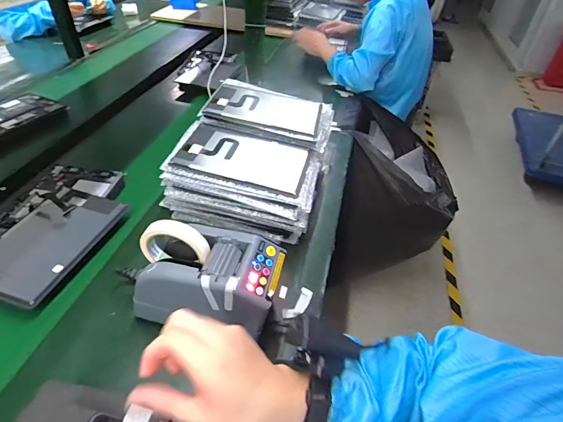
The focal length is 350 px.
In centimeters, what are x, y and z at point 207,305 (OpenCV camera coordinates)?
(-10.2, 13.1, 48.9)

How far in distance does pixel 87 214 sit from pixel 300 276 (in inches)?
16.87

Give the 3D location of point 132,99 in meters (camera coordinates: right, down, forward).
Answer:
(-0.484, -0.363, 1.150)

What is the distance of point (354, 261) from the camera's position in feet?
4.559

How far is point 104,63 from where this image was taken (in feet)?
4.465

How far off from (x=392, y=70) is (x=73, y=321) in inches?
50.60

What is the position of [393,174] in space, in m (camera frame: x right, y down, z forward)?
(0.369, -0.122, 1.168)

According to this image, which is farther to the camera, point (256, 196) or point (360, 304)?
point (360, 304)

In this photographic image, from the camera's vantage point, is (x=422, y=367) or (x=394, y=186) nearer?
(x=422, y=367)

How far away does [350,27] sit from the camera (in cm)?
152.3

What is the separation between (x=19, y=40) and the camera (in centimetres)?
150.4

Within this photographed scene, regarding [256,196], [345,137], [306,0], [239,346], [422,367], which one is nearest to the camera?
[239,346]

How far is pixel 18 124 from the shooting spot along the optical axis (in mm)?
921

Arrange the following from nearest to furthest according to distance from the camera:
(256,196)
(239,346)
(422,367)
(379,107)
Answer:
(239,346), (422,367), (256,196), (379,107)

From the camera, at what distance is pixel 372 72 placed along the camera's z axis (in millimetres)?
1246

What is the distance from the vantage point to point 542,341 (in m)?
1.423

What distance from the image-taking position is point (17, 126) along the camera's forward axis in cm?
91.3

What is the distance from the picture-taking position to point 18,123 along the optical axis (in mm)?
922

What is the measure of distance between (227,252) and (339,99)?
35.14 inches

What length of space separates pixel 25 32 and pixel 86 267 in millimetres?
1440

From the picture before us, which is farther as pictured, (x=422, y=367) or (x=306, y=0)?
(x=306, y=0)

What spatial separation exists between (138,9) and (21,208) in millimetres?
1589

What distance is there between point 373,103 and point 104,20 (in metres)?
1.385
